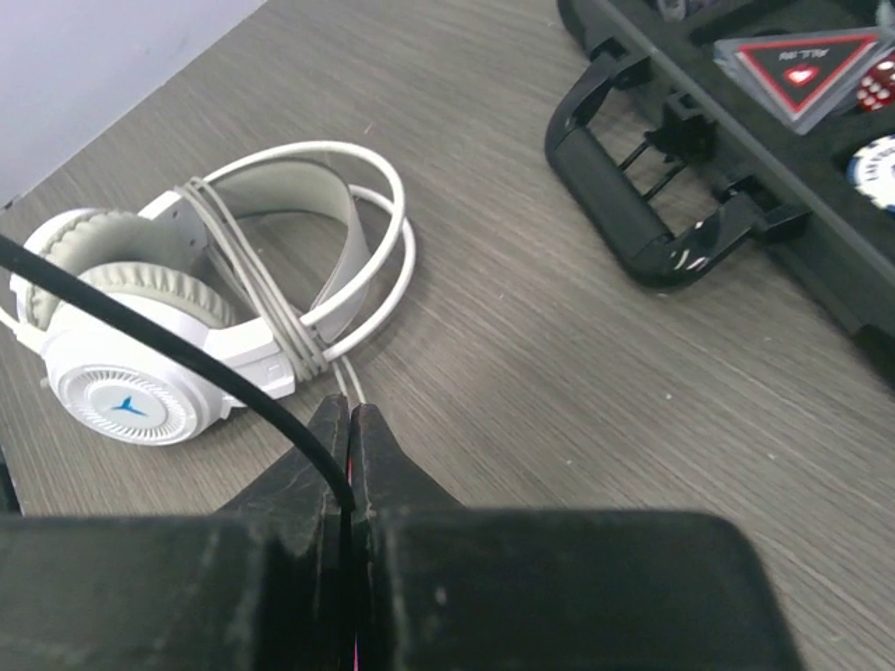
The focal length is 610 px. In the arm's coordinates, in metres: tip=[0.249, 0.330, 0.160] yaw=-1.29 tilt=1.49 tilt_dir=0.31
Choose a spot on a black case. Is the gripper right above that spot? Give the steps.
Black case: at (867, 259)
Spot straight below the gripper: (463, 564)
Offset right in the image: about 0.169 m
Offset up in the image: about 0.079 m
Image right, in the arm's axes = (cos(yaw), sin(yaw)) = (cos(-1.29), sin(-1.29)) = (0.277, -0.961)
Image up, in the arm's axes = (-sin(yaw), cos(yaw)) = (0.961, 0.277)
Move = offset right * image right + offset up * image up = 0.169 * (0.277, -0.961) + 0.079 * (0.961, 0.277) = (0.123, -0.141) m
Goal = tip + move = (0.249, 0.330) + (0.123, -0.141) = (0.372, 0.189) m
Length of the move = sqrt(0.123^2 + (-0.141)^2) = 0.187 m
Lined up (within 0.02 m)? 0.187 >= 0.02, so no
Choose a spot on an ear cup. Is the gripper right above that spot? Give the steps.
Ear cup: at (147, 280)
Spot straight below the gripper: (463, 564)
Offset right in the image: about -0.123 m
Offset up in the image: about 0.120 m
Image right, in the arm's axes = (cos(yaw), sin(yaw)) = (cos(-1.29), sin(-1.29)) = (0.277, -0.961)
Image up, in the arm's axes = (-sin(yaw), cos(yaw)) = (0.961, 0.277)
Move = offset right * image right + offset up * image up = -0.123 * (0.277, -0.961) + 0.120 * (0.961, 0.277) = (0.081, 0.151) m
Goal = tip + move = (0.249, 0.330) + (0.081, 0.151) = (0.330, 0.481) m
Length of the move = sqrt(0.081^2 + 0.151^2) = 0.171 m
Lined up (within 0.02 m)? 0.171 >= 0.02, so no
